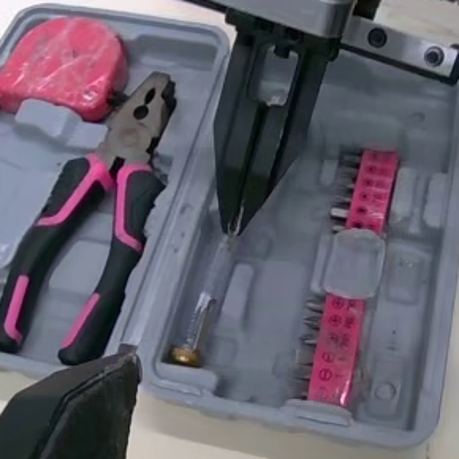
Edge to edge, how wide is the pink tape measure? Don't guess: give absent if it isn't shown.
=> 0.060 metres.
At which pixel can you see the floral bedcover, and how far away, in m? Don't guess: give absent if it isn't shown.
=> absent
